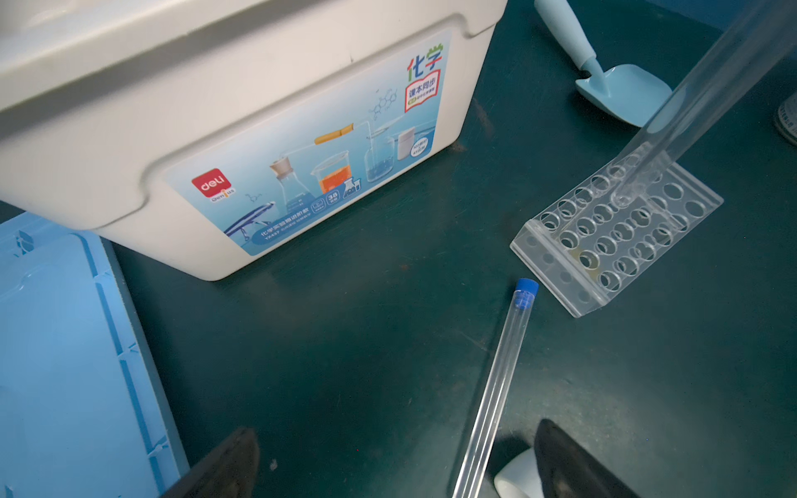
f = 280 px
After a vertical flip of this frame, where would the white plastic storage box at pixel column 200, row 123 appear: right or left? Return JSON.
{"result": "left"}
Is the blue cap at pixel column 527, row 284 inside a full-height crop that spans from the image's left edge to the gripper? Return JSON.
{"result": "no"}
